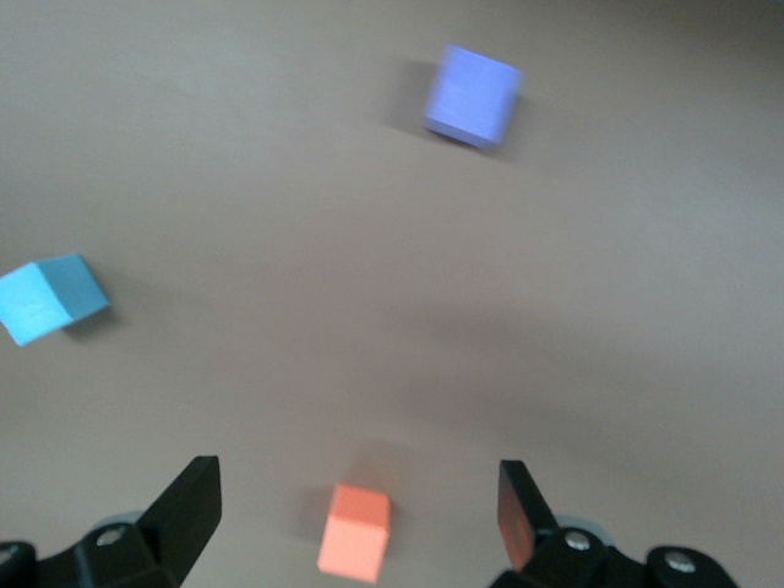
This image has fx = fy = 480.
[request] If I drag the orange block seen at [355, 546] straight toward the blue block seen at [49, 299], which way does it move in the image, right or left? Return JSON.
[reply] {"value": "left"}
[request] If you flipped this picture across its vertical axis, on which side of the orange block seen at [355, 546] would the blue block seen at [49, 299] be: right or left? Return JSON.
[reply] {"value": "right"}
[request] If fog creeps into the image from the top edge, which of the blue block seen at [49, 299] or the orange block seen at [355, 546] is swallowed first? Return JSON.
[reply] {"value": "the blue block"}
